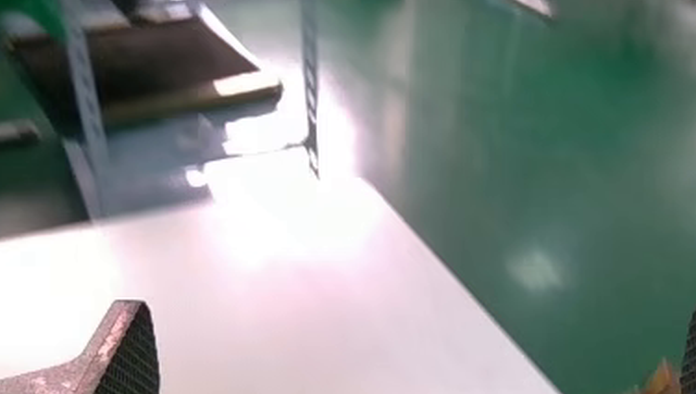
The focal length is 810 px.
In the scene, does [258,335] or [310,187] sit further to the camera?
[310,187]

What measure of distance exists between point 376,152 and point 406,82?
19.58 inches

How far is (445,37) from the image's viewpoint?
3.234 m

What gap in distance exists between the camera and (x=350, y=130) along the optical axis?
259.9cm

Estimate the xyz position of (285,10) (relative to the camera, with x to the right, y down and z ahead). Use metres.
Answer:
(-0.255, -0.765, 3.437)

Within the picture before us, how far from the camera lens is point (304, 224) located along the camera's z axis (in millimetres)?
1009

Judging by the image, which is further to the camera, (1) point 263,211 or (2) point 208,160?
(2) point 208,160

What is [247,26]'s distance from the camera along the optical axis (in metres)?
3.299

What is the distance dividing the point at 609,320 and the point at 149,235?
1.179 m

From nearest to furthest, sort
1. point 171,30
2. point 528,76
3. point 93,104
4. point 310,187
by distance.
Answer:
point 310,187, point 93,104, point 171,30, point 528,76

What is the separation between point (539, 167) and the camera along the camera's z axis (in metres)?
2.387

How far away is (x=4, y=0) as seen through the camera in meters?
1.357

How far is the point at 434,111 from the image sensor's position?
270.4 cm

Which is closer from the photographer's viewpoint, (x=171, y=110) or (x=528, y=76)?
(x=171, y=110)

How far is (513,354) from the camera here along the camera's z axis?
81.7 centimetres

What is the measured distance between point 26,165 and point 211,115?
3.124 feet

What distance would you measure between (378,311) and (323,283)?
0.079 metres

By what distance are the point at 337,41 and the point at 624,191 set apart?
1380 mm

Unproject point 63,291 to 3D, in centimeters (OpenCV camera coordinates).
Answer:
(-32.0, 10.7, 91.1)

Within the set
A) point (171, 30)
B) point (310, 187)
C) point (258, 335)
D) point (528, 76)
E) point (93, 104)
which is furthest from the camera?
point (528, 76)

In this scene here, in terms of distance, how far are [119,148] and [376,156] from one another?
3.001ft

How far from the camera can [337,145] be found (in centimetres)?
252.2

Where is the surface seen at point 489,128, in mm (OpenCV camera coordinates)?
(451, -214, 2597)
